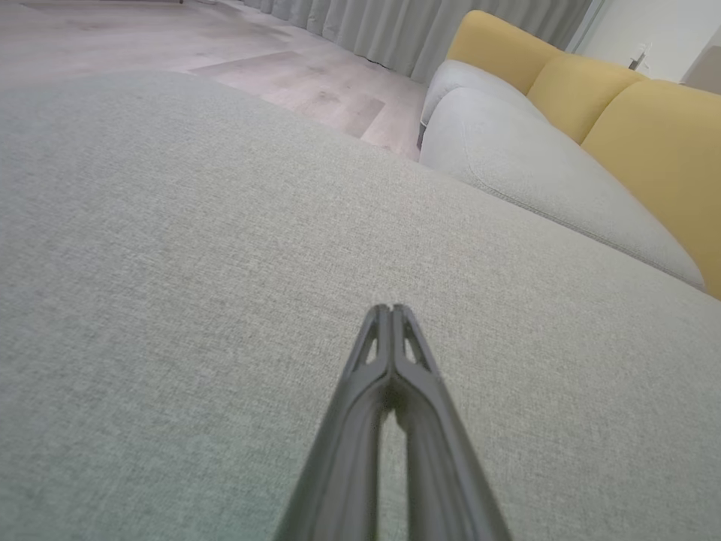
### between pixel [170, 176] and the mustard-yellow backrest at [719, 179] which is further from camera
mustard-yellow backrest at [719, 179]

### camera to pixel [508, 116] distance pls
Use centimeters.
107.0

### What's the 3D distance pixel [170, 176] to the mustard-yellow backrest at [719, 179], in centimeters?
109.8

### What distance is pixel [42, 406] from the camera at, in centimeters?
13.1

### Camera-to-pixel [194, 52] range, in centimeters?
172.5

